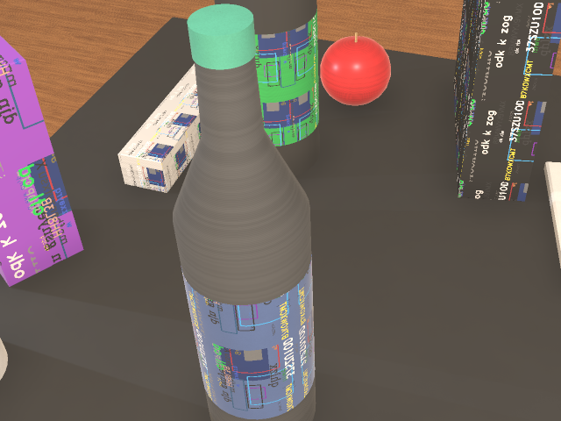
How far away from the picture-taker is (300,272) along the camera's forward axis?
423 mm

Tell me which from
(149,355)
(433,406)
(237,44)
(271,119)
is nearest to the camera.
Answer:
(237,44)

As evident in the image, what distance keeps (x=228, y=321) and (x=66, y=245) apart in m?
0.279

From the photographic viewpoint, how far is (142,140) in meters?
0.727

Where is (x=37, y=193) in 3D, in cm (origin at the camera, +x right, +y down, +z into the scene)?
(-19.5, -1.4, 61.1)

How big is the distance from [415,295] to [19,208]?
32.4 cm

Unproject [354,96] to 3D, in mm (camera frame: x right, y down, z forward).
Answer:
(76, -117, 787)

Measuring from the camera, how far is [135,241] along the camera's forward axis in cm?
67.7

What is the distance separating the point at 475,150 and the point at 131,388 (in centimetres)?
34.9

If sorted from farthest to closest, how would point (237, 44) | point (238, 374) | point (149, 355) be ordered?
1. point (149, 355)
2. point (238, 374)
3. point (237, 44)

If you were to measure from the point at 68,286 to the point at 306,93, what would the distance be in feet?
0.872

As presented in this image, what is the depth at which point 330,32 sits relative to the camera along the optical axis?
2684mm

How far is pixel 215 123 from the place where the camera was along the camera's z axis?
1.199ft

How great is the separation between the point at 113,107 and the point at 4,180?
0.271 metres

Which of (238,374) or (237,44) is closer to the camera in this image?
(237,44)

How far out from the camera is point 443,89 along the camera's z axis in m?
0.835

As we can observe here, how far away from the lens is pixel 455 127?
0.779 m

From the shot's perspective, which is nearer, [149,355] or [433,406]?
[433,406]

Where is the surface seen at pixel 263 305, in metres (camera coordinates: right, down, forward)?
(-0.009, 0.052, 0.419)

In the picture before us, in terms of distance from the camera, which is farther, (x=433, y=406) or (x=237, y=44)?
(x=433, y=406)

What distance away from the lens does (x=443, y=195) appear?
2.311 feet

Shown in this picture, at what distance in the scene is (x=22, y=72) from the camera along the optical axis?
549 millimetres

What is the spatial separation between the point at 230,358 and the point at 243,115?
0.159 meters
